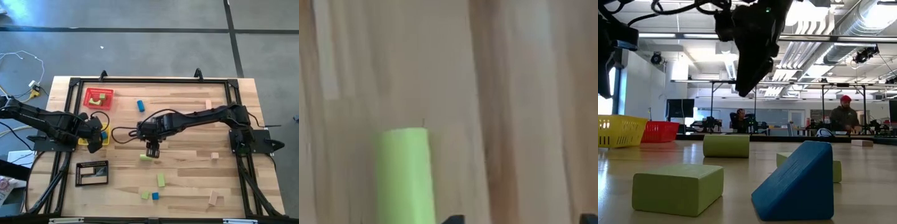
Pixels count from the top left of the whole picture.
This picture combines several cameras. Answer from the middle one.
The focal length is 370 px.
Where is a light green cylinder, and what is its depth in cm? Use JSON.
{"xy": [405, 187], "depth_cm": 18.3}
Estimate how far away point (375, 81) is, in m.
0.209
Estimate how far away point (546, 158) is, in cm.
20.6
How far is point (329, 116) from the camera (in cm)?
20.9
